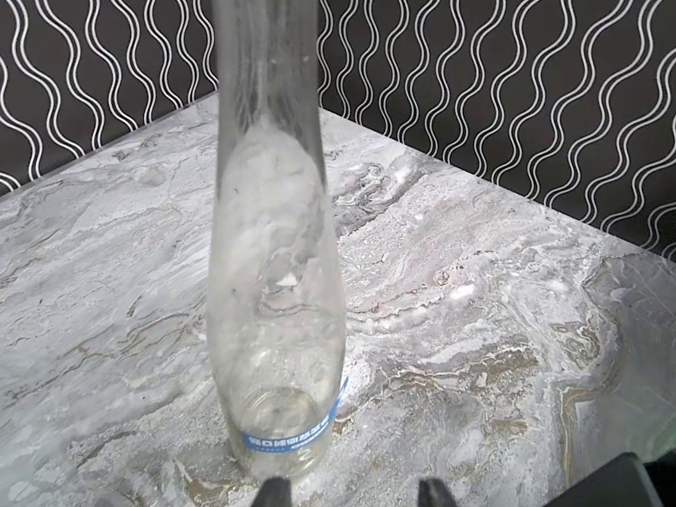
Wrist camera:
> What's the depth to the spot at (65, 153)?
roughly 55.4 centimeters
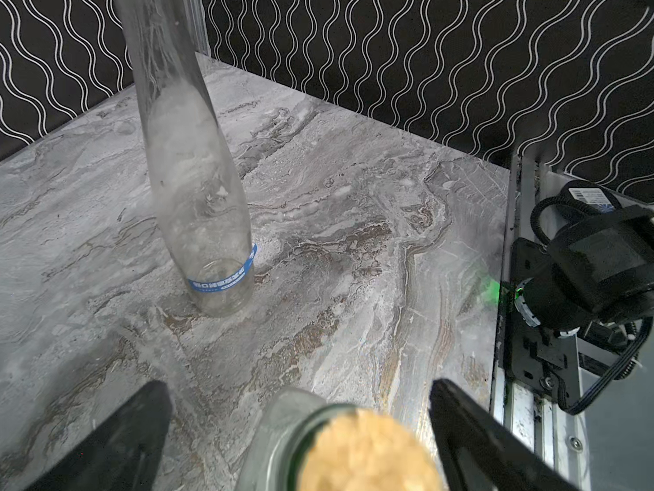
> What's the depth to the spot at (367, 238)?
roughly 42.5 centimeters
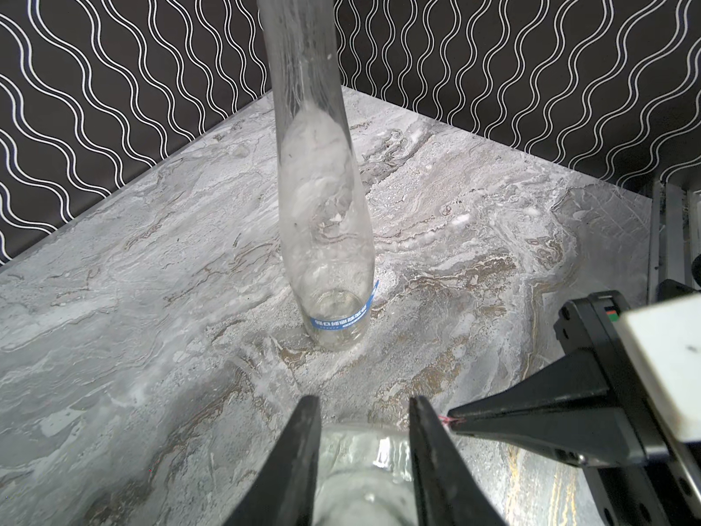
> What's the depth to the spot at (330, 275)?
roughly 21.6 centimeters
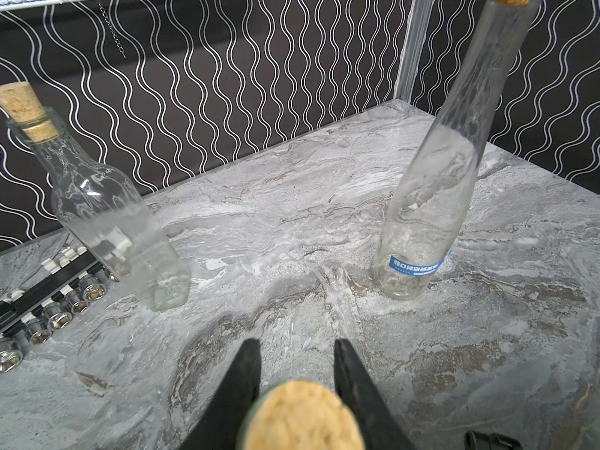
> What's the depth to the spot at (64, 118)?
roughly 40.9 centimeters
